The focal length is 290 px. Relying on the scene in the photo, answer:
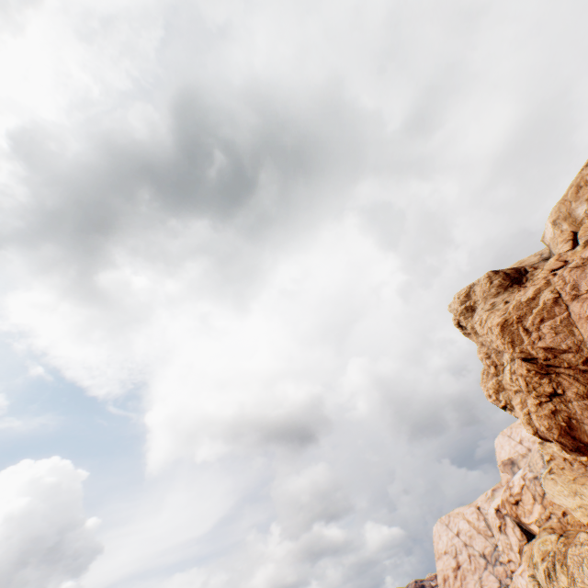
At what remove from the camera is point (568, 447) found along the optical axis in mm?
21266

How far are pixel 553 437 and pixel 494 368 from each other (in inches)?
270

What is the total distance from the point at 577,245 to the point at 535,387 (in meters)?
14.7

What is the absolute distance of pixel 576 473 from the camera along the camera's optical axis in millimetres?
57688

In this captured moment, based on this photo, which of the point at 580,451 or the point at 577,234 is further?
the point at 577,234

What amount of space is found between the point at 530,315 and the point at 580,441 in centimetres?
917

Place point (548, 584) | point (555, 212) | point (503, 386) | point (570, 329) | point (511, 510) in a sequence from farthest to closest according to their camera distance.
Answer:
point (511, 510) → point (548, 584) → point (555, 212) → point (503, 386) → point (570, 329)

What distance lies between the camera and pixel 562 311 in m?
20.8

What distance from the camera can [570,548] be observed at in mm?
57500

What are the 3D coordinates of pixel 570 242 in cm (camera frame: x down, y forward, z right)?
(-485, 2748, 2581)

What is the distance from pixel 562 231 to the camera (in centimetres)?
2950

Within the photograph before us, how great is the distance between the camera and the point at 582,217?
2775 centimetres

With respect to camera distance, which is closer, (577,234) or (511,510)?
(577,234)

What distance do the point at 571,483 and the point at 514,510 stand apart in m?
28.3

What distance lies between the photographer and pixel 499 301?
33.1m

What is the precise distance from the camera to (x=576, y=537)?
5809 centimetres

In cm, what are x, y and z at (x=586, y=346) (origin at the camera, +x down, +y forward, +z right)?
(344, 1917, 1908)

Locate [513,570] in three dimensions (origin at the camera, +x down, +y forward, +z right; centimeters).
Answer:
(7254, 7725, 5758)

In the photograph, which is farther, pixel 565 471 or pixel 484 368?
pixel 565 471

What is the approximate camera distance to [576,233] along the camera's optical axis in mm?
28359

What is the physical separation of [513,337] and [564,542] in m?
70.5

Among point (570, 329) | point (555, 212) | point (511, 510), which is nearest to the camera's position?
point (570, 329)

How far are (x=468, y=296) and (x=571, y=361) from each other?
18.1 meters
